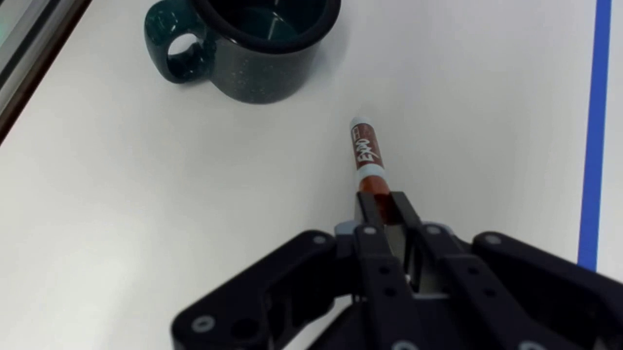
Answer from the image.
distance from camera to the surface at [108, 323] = 24.4 cm.
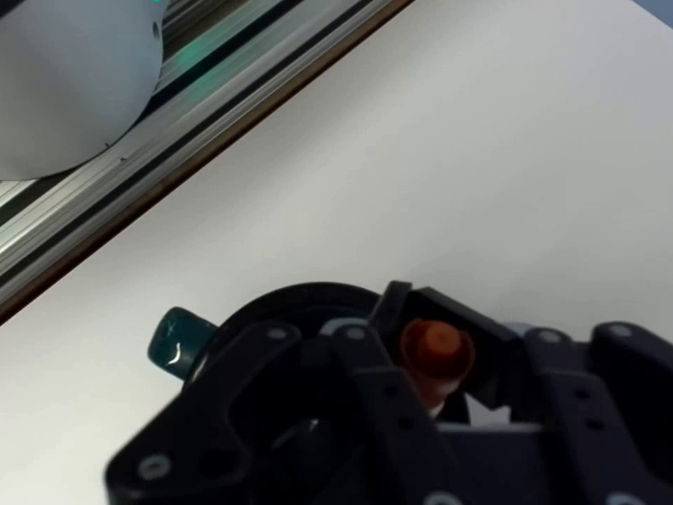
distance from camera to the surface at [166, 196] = 31.0 cm.
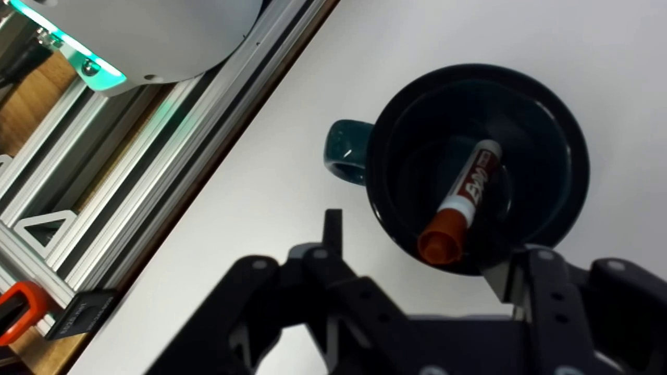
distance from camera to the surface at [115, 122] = 31.2 cm.
